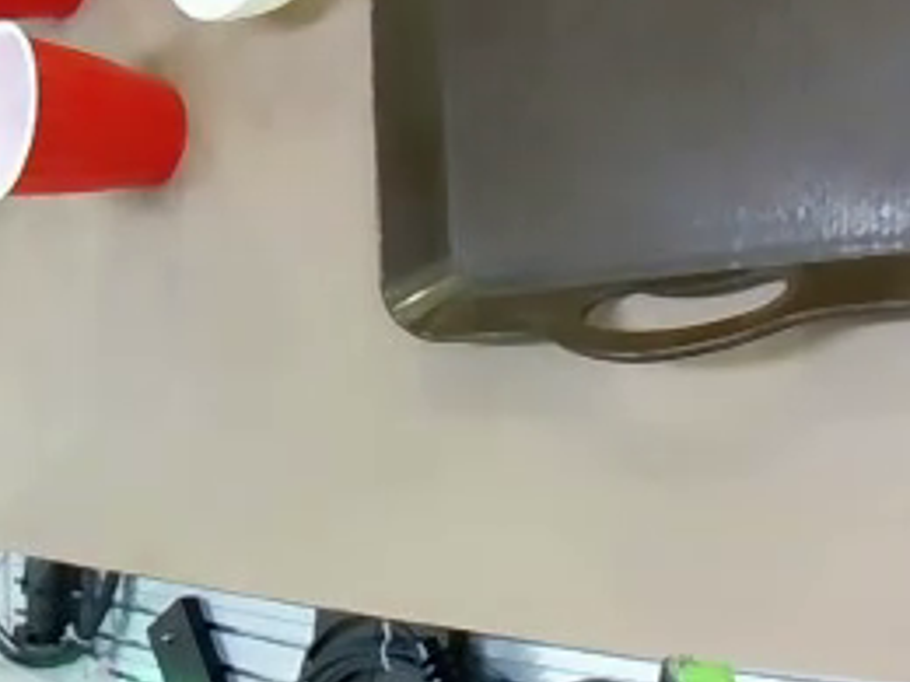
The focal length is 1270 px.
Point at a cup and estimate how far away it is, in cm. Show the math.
Position in the image: (50, 117)
Edges: (68, 50), (68, 194)
Apparent span = 194 - 50 = 144 px
Actual span: about 7.7 cm
Distance from the camera = focal length * actual span / apparent span = 1270 * 7.7 / 144 = 67.9 cm
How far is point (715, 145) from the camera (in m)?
0.440
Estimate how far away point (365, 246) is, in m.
0.594
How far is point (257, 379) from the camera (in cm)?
65.7
